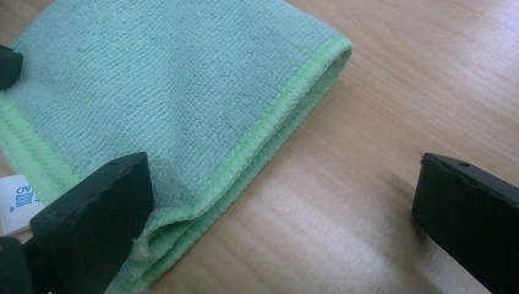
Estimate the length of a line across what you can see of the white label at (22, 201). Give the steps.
True span ≈ 1.8 cm
Edge pixels: (22, 177), (22, 230)
Span in pixels = 230 - 177 = 53 px
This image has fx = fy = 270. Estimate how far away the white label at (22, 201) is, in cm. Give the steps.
Distance from the camera = focal length × true span / span in pixels = 270 × 1.8 / 53 = 9.2 cm
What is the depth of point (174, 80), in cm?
9.3
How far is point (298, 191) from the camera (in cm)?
10.0
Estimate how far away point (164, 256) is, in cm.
8.1
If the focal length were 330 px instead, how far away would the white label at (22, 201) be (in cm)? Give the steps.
Distance from the camera = focal length × true span / span in pixels = 330 × 1.8 / 53 = 11.2 cm
